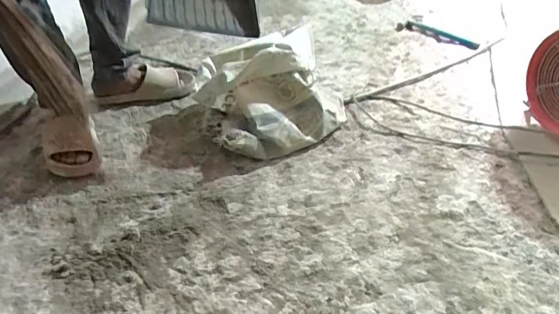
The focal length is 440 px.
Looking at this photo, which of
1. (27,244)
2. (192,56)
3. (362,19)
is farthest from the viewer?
(362,19)

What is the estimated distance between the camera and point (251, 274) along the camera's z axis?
84.0cm

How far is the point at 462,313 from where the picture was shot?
2.667 ft

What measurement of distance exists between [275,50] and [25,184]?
0.654 meters

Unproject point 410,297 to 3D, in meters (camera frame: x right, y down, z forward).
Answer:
(0.247, 0.266, 0.829)

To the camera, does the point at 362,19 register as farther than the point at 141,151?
Yes

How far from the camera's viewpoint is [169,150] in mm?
1088

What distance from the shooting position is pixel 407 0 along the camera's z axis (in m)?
1.892

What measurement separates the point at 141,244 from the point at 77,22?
31.37 inches

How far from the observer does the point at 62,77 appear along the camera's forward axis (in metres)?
0.842

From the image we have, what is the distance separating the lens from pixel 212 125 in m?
1.130

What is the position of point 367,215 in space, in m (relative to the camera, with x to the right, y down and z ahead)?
(0.198, 0.132, 0.992)

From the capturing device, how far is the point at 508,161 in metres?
1.144

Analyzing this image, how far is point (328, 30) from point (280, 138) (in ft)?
2.457

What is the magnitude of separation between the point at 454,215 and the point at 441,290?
0.217 m

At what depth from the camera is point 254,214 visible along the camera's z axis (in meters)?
0.960

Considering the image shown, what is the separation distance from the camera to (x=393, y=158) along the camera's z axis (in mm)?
1135

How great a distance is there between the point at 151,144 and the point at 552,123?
1.077 meters

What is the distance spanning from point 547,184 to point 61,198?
1.133 meters

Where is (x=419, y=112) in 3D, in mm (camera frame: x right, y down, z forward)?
(408, -130, 1282)

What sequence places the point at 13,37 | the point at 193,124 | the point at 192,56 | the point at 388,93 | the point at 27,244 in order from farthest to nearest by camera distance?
the point at 192,56 > the point at 388,93 > the point at 193,124 > the point at 27,244 > the point at 13,37

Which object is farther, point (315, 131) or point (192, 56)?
point (192, 56)

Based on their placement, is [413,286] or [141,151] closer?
[413,286]
